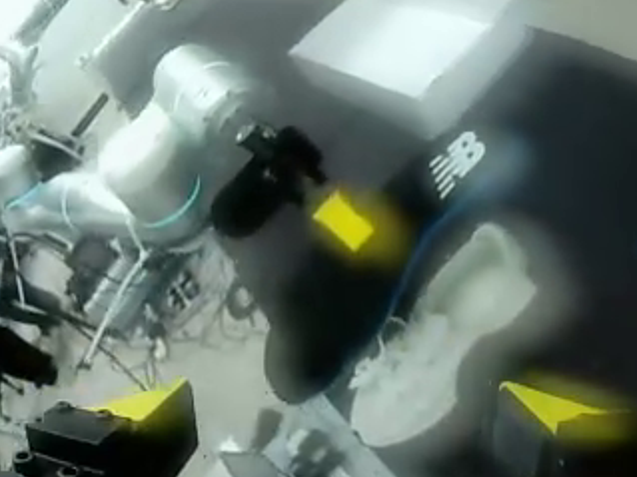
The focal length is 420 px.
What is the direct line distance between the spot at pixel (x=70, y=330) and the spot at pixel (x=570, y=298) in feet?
9.8

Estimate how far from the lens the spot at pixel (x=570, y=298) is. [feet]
1.4

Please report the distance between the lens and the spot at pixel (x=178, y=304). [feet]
6.4

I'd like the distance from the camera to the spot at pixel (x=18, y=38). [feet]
3.4

